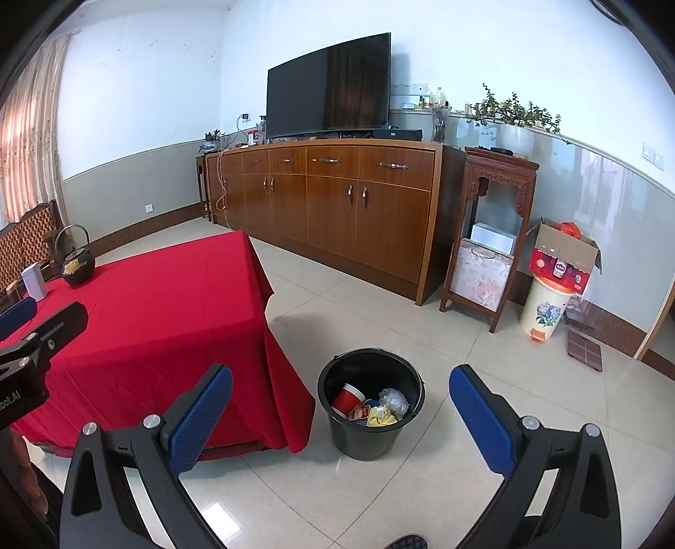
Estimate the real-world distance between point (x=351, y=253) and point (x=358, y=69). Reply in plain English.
Somewhere around 1.18 m.

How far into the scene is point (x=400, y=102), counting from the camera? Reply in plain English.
That's 1.25 m.

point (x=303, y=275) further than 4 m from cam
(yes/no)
No

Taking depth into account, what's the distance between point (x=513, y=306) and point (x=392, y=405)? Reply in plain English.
Around 1.13 m, point to point.

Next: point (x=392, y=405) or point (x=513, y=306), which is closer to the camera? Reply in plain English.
Should be point (x=392, y=405).

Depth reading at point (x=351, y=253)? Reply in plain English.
The depth is 1.45 m.

